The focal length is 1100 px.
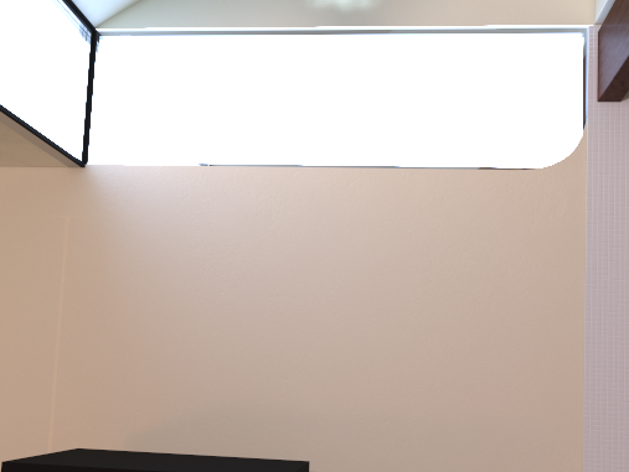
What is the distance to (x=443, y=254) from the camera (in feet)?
14.4

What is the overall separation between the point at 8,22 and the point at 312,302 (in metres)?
1.58

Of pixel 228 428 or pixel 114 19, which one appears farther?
pixel 114 19

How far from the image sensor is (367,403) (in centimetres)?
431

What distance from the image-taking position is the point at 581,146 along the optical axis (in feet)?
14.5

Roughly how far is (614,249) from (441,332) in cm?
73

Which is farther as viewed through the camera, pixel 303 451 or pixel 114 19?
pixel 114 19

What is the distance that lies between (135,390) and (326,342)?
0.80 meters

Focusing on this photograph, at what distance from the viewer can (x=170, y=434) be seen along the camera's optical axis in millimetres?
4356

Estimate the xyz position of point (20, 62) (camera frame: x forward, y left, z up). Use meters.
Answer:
(3.91, 1.06, 0.63)

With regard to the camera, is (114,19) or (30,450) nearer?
(30,450)

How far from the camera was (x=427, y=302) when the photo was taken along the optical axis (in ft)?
14.3

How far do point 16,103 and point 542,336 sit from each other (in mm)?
2162

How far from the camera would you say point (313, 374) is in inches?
171

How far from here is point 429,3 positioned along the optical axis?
4578 mm

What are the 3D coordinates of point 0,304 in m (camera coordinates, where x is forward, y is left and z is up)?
(4.49, 1.31, -0.28)

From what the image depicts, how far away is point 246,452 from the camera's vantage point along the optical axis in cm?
432

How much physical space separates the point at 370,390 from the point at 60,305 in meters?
1.31

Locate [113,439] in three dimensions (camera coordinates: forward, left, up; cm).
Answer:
(437, 81, -82)

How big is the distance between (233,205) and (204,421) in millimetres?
886

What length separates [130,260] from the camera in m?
4.47
